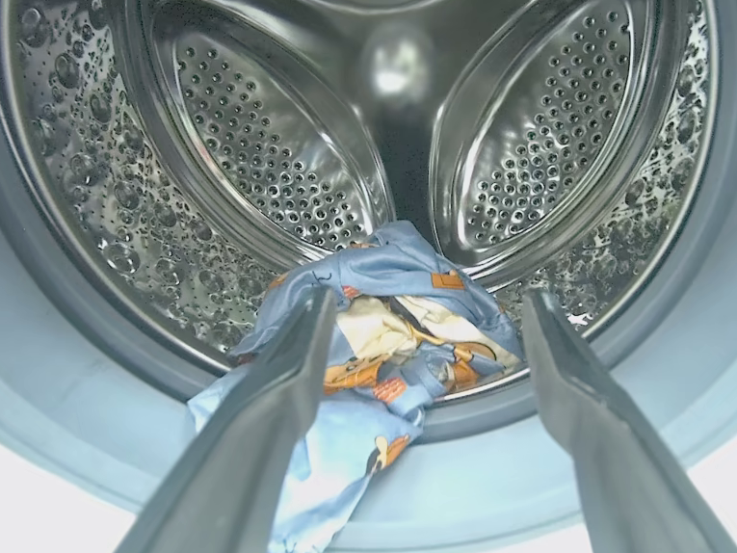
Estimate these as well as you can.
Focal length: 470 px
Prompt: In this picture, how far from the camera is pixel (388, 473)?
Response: 24.3 centimeters

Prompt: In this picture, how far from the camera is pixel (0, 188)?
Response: 24.0 centimeters

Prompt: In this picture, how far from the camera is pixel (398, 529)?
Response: 22.6 centimeters

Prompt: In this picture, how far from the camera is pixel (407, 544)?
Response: 22.5 centimeters

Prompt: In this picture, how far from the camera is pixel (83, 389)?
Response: 24.1 centimeters

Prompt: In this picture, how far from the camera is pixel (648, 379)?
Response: 17.3 centimeters

